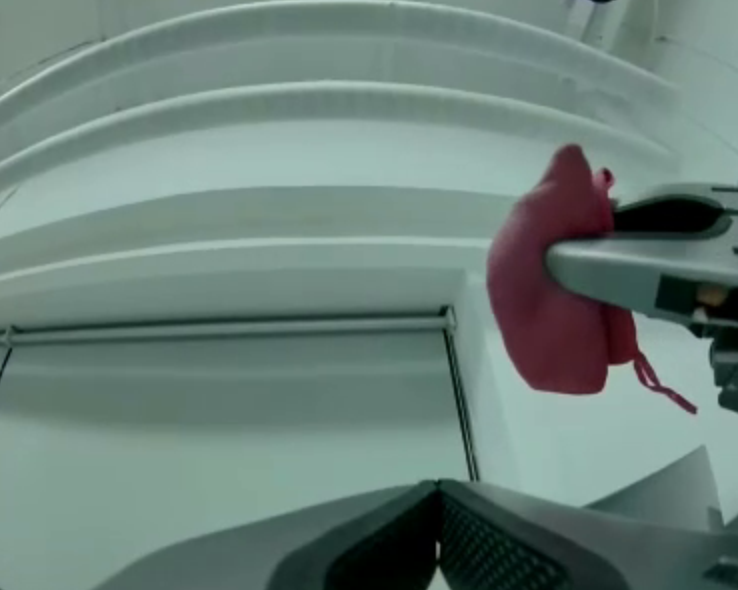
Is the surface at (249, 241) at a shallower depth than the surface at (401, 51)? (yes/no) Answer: No.
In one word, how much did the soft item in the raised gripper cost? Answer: Unknown
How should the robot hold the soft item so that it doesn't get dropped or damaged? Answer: With a gentle, steady grip
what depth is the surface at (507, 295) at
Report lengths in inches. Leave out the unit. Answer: 6.3
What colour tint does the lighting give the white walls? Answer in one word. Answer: Green
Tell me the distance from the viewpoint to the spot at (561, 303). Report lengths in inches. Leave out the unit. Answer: 5.7
